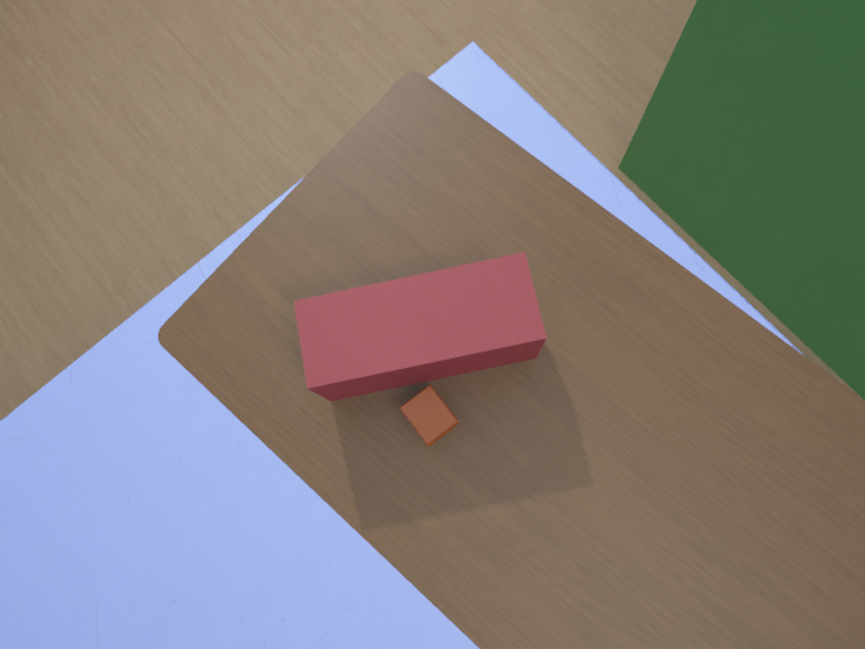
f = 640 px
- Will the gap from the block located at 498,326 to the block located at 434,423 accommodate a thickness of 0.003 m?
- yes
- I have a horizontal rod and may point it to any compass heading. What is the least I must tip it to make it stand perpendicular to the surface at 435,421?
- 90 deg
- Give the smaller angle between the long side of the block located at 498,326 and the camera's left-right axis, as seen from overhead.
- 11 deg
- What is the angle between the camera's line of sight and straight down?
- 14 deg
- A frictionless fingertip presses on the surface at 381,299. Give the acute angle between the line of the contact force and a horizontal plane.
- 90 deg
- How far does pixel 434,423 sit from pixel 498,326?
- 0.065 m
